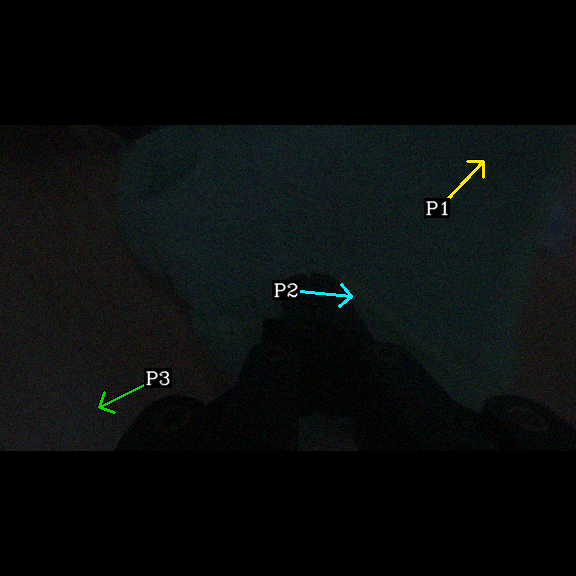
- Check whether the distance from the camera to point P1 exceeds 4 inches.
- yes
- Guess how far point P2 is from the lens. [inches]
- around 5.9 inches
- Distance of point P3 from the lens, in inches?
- around 5.4 inches
